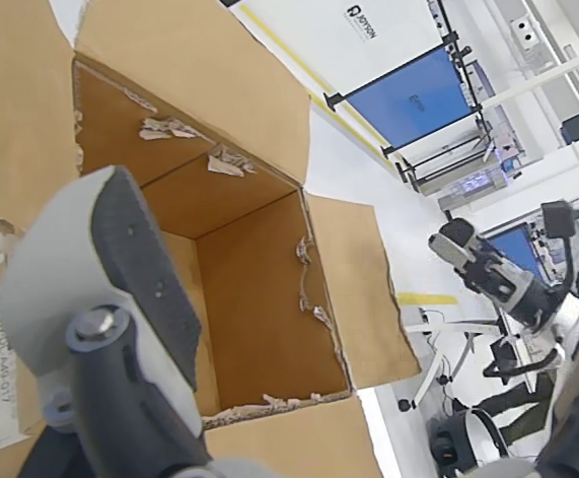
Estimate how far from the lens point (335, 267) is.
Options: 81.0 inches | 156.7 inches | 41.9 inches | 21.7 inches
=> 21.7 inches
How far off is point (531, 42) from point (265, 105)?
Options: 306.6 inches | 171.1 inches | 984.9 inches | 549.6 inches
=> 306.6 inches
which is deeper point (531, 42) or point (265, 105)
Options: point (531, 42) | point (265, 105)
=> point (531, 42)
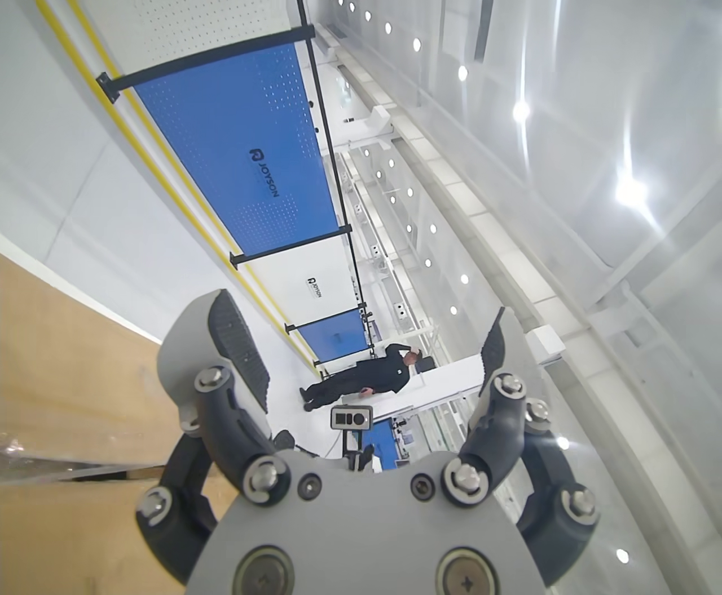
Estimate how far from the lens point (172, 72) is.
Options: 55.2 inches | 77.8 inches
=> 55.2 inches
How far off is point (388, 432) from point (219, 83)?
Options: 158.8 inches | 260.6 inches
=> 260.6 inches
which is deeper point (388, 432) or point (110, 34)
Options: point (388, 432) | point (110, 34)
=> point (388, 432)
